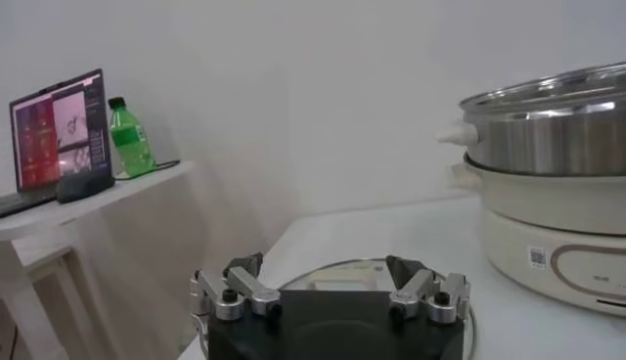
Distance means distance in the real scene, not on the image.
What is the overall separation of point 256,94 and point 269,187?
238 mm

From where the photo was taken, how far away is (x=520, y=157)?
324mm

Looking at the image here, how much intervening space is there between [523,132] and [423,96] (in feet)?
1.240

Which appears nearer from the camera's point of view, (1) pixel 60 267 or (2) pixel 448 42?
(2) pixel 448 42

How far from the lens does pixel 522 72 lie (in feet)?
1.966

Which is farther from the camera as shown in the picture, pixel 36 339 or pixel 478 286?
pixel 36 339

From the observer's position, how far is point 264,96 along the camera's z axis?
2.563 ft

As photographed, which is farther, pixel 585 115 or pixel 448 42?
pixel 448 42

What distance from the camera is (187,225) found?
0.989m

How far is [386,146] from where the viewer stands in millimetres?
720

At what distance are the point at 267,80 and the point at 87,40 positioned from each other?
57.8 centimetres

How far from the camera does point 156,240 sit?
3.460 ft

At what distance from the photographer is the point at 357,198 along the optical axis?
778mm

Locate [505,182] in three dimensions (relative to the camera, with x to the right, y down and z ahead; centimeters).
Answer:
(20.8, 0.1, 34.9)

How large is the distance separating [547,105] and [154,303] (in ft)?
4.211

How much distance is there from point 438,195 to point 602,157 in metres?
0.449

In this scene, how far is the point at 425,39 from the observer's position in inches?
25.00

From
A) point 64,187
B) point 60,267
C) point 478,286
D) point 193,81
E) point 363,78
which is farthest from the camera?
point 60,267

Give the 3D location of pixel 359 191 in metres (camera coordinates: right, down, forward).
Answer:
(0.107, 0.023, 0.772)

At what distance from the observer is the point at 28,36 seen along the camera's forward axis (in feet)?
3.205

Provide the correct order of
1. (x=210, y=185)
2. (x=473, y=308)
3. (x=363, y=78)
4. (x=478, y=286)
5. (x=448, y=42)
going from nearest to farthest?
(x=473, y=308) → (x=478, y=286) → (x=448, y=42) → (x=363, y=78) → (x=210, y=185)

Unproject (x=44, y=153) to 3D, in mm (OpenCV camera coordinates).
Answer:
(-713, -75, 840)

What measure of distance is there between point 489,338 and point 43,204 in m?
0.754
